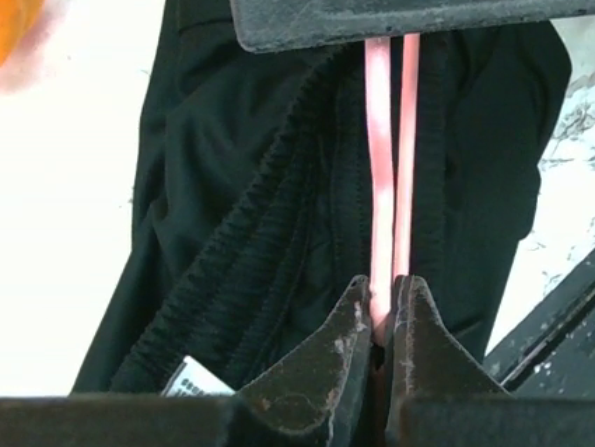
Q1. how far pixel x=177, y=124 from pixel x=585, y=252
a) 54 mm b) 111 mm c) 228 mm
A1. c

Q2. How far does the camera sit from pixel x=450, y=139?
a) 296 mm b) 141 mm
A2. a

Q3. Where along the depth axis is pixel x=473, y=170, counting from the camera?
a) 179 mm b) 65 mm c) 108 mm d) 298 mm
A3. d

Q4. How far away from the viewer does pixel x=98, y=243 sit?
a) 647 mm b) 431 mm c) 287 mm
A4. c

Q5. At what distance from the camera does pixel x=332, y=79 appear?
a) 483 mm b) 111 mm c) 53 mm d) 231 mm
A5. d

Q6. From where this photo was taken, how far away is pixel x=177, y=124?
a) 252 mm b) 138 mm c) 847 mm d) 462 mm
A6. a

